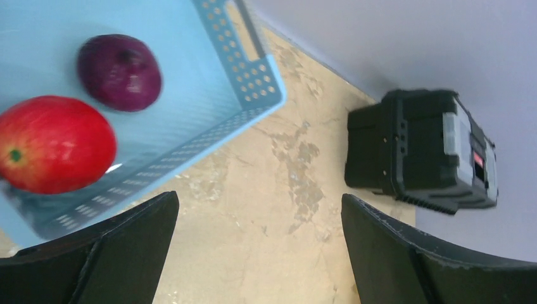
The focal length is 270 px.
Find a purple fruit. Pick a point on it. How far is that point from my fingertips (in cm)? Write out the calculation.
Where the fingertips would meet: at (258, 198), depth ≈ 14.8 cm
Purple fruit: at (120, 76), depth ≈ 24.8 cm
Forward = object depth − fingertip depth = 24.8 − 14.8 = 10.0 cm
Right of the fingertips ≈ -13.2 cm
Down from the fingertips ≈ -9.5 cm
Distance = √(forward² + right² + down²) = √(10.0² + (-13.2)² + (-9.5)²) = 19.1 cm
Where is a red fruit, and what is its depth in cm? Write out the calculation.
Pixel: (58, 147)
Opposite edges: (58, 96), (58, 193)
Size in pixels = 193 − 96 = 97 px
True size ≈ 7.3 cm
Distance = focal length × true size / size in pixels = 270 × 7.3 / 97 = 20.3 cm
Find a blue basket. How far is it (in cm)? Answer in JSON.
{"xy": [224, 90], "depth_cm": 39.0}
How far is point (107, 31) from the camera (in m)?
0.291
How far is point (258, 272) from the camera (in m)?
0.407
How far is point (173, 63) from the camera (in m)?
0.340
